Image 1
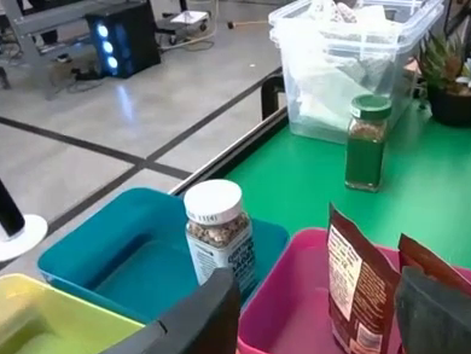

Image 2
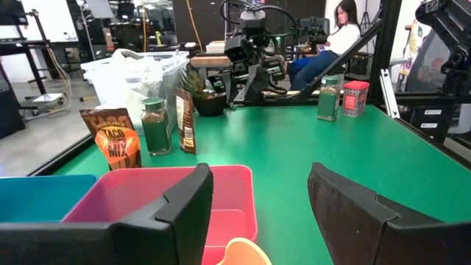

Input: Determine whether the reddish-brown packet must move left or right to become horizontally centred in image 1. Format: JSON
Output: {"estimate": "left"}
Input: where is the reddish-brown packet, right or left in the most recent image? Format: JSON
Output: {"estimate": "left"}
